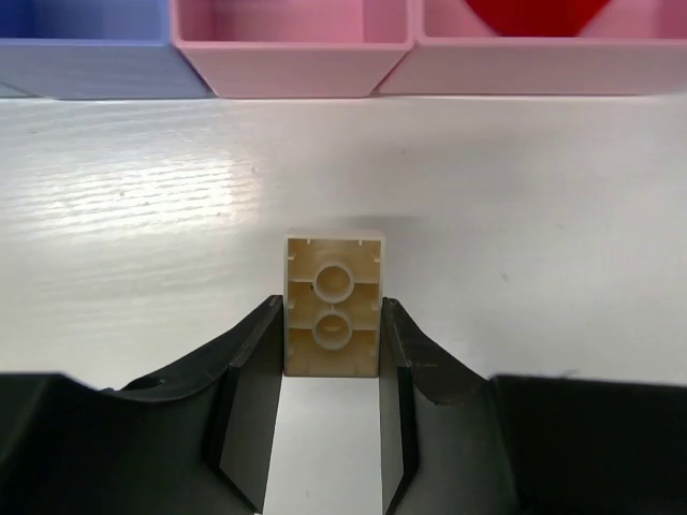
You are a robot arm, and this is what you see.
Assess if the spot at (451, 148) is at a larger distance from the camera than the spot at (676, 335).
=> No.
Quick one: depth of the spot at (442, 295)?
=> 22.4cm.
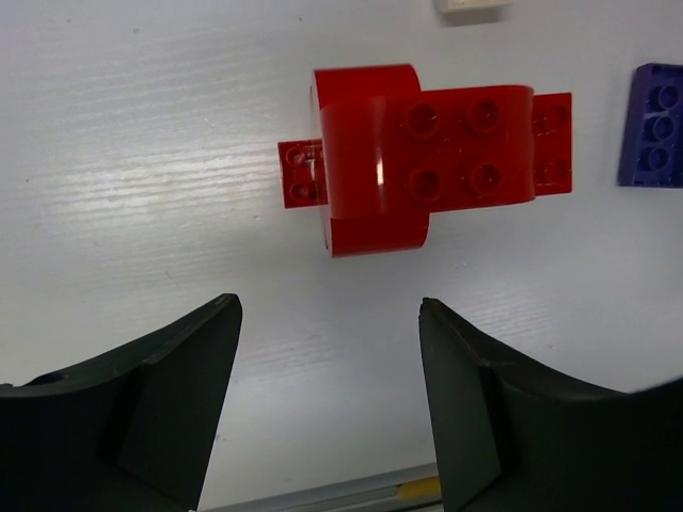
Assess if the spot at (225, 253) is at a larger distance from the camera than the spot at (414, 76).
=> Yes.
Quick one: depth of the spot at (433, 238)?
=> 23.1cm.
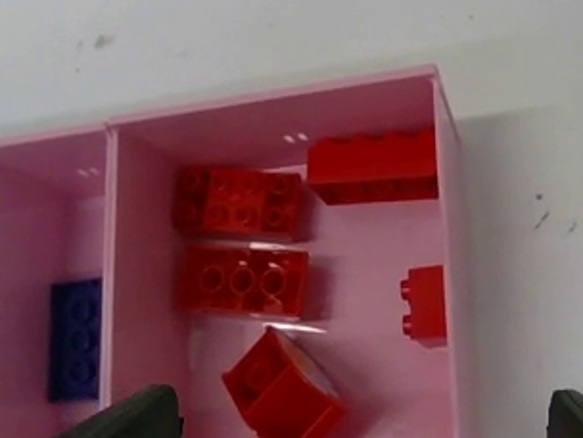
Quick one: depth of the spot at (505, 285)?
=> 34.4cm.
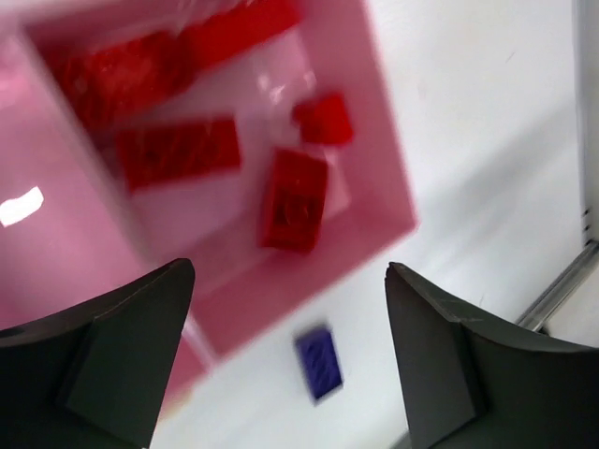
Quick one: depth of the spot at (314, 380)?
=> 31.1cm.
